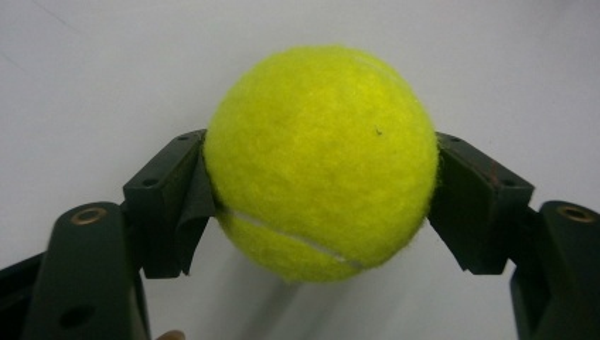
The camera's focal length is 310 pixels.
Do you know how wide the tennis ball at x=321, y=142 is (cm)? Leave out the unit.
6.1

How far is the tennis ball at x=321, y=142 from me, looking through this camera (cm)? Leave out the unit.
7.0

